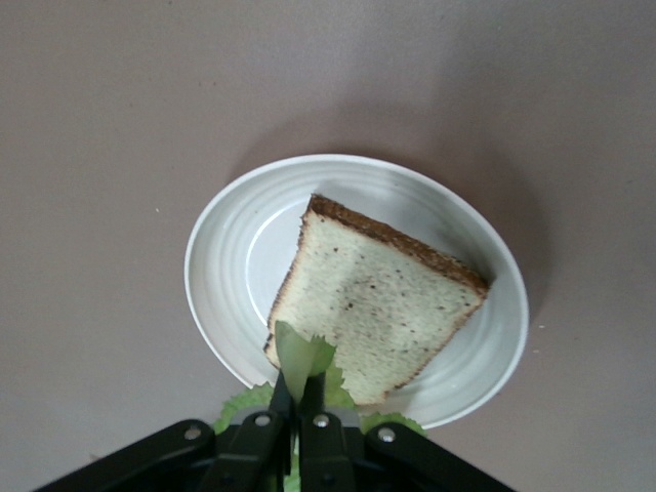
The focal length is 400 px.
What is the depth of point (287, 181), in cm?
20.7
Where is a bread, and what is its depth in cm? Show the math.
Pixel: (367, 287)
Edge pixels: (287, 274), (442, 347)
Apparent size = sqrt((442 - 287)^2 + (347 - 274)^2) = 171 px
Actual size: about 10.2 cm
Depth = focal length * actual size / apparent size = 400 * 10.2 / 171 = 23.9 cm
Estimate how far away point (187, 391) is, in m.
0.357
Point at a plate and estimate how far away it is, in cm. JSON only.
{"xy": [244, 235], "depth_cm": 23.7}
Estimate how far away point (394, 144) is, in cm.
20.1
